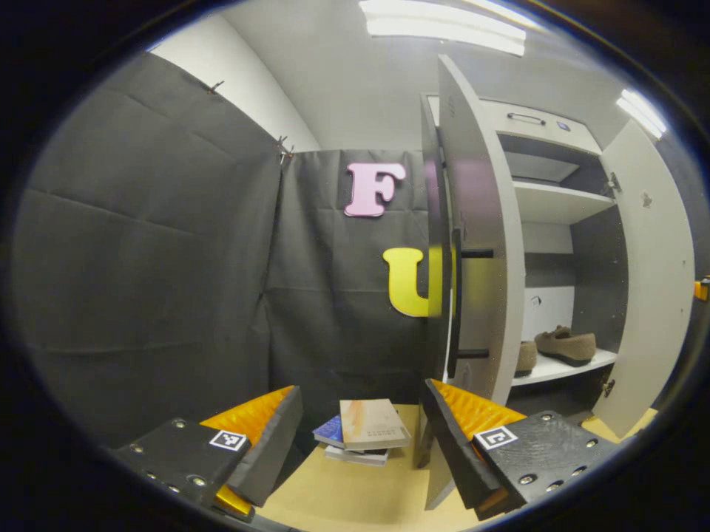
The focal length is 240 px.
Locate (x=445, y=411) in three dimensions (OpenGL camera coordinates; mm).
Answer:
(47, -85, -93)

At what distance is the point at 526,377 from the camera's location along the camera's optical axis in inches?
13.04

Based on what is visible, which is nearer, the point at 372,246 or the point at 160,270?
the point at 160,270

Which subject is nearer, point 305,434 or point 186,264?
point 186,264

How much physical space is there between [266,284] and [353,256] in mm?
418

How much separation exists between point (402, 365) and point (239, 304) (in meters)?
0.734

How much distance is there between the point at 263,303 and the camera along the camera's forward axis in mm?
990

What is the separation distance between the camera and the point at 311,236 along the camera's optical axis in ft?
3.451

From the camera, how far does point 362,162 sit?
112.1 centimetres

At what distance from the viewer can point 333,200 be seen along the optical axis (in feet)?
3.567

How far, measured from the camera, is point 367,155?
3.707 ft

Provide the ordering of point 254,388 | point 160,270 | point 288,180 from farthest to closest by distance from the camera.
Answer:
point 288,180, point 254,388, point 160,270

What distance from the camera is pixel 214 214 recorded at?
74.9 cm

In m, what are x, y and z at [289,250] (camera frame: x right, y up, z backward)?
(-0.296, 0.078, -1.038)

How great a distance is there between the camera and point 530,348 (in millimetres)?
359

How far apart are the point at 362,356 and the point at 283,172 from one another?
1102mm

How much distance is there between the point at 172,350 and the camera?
525 millimetres

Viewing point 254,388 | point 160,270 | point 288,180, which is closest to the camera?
point 160,270

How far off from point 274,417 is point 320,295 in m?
0.910

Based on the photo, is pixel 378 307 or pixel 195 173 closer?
pixel 195 173

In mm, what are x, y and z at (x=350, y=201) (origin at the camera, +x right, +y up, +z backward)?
(-23, 349, -1084)

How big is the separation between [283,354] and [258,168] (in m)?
0.988

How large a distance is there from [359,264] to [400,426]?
2.403 feet
